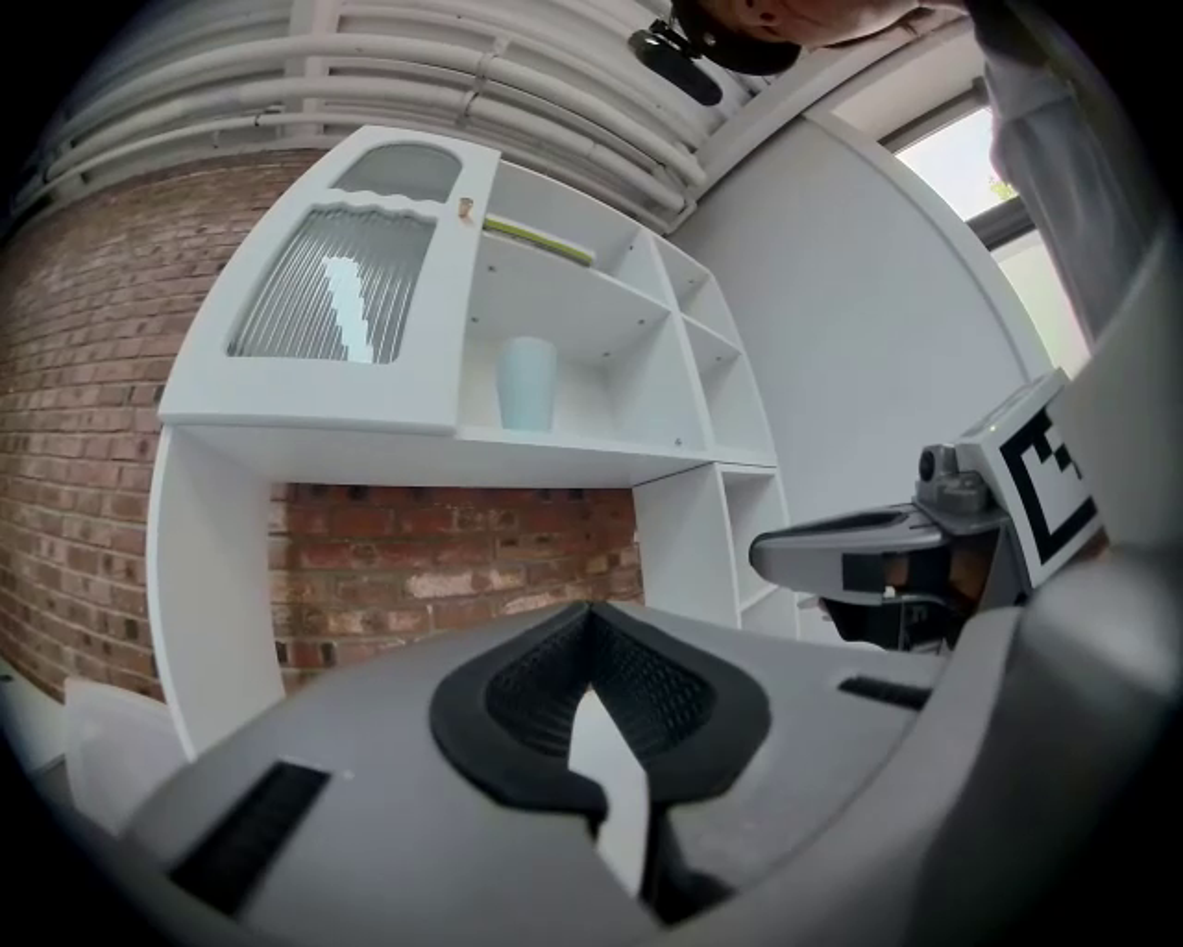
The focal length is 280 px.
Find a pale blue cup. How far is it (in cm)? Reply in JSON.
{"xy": [525, 383], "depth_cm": 30.4}
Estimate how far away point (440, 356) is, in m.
0.234
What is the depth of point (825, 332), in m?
0.707
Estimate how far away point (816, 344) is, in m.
0.738
